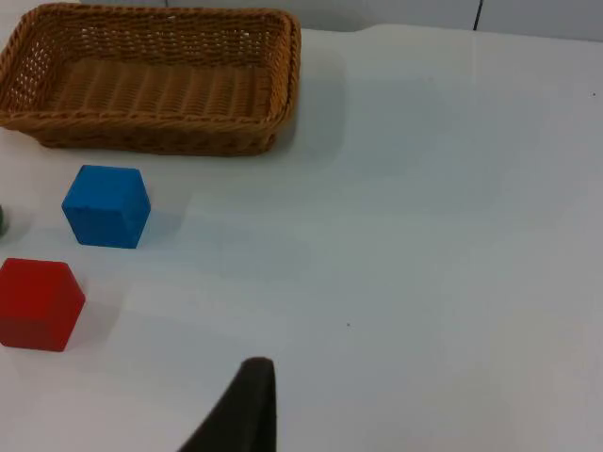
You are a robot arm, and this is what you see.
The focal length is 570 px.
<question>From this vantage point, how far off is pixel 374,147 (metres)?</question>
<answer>Approximately 0.58 m.</answer>
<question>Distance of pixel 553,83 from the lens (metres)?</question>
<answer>Looks like 0.65 m.</answer>
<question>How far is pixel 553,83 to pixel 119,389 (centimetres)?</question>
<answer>That's roughly 55 cm.</answer>
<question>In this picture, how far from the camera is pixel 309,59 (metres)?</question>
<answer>The depth is 0.68 m.</answer>
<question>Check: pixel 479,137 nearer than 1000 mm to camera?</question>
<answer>yes</answer>
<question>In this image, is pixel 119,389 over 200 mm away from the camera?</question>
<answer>yes</answer>
